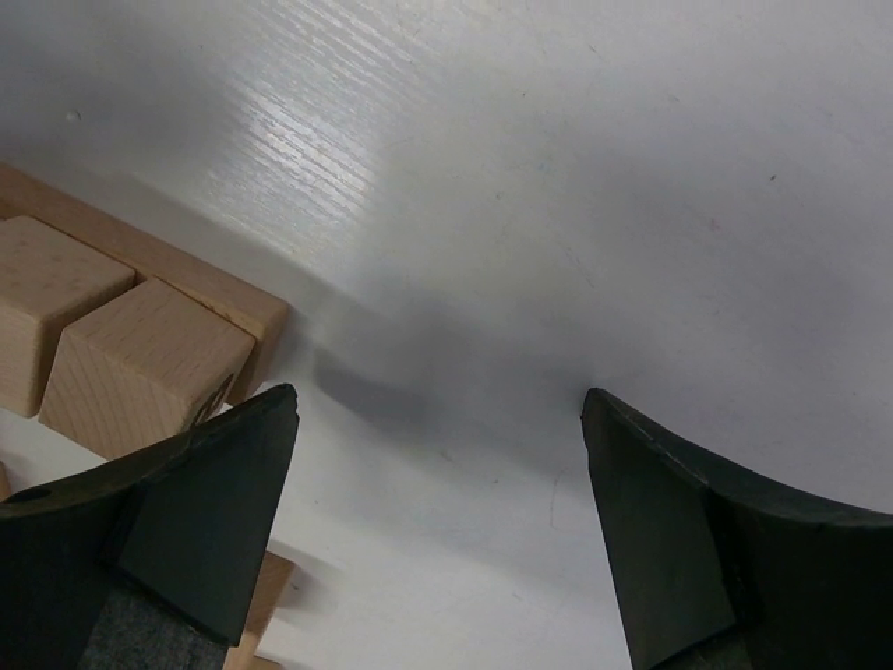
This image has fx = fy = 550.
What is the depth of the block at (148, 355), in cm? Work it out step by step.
Real size ≈ 3.9 cm
Opposite edges: (95, 450), (183, 296)
Size in the image = √((183 - 95)² + (450 - 296)²) = 177 px
Distance from the camera = focal length · real size / size in the image = 550 · 3.9 / 177 = 12.1 cm
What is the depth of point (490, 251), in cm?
13.4
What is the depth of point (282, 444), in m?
0.138
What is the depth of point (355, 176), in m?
0.131
